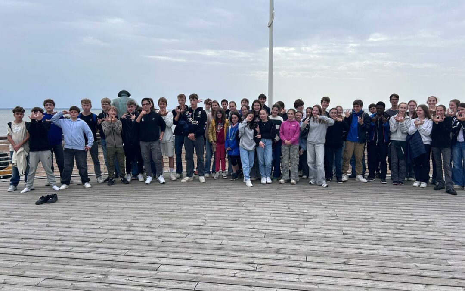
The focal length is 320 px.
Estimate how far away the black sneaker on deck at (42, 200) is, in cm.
568.4
